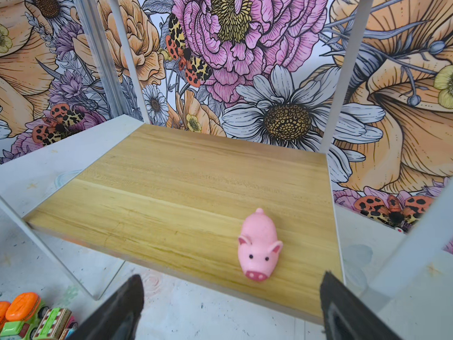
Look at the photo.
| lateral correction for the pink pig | right |
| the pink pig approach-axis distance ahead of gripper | 1.8 inches |
